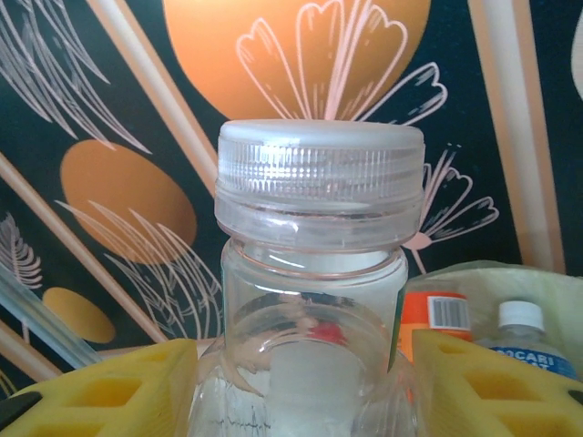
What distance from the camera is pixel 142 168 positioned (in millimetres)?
506

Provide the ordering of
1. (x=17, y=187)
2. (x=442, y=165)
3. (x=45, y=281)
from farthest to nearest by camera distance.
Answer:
(x=45, y=281) → (x=17, y=187) → (x=442, y=165)

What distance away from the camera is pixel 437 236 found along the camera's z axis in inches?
17.79

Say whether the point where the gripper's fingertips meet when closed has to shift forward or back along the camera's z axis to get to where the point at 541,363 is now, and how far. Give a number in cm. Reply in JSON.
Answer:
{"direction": "forward", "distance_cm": 16.1}

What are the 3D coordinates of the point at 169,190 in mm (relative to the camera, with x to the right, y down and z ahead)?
(-175, -45, 517)

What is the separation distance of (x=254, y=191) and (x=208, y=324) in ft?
2.168

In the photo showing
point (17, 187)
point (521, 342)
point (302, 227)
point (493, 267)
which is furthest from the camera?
point (17, 187)

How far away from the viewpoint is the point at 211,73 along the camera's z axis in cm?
40.3

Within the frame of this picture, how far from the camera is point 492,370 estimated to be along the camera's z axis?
69mm

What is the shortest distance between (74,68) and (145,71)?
0.101m

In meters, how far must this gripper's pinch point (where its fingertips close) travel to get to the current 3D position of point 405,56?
0.337

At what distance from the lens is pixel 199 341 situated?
73.0 cm

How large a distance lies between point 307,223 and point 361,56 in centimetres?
33.4

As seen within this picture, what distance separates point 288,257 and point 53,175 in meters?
0.613

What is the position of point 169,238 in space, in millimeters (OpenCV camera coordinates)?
(-194, 27, 575)

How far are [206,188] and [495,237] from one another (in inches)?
14.82

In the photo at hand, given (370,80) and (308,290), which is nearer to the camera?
(308,290)

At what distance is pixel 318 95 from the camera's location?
0.388m

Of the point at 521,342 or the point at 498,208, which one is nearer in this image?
the point at 521,342

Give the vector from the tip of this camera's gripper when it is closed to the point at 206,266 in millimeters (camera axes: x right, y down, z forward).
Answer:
(-141, 38, 498)

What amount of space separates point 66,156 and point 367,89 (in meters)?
0.443

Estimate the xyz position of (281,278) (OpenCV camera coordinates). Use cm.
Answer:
(-0.2, 1.2, 7.6)

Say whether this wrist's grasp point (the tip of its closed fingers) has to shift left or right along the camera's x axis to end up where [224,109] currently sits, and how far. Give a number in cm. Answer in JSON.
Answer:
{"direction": "left", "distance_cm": 8.1}

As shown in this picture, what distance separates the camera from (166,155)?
19.05 inches

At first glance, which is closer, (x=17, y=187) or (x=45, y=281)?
(x=17, y=187)

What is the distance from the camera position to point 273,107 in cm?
40.9

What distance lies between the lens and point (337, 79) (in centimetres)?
37.4
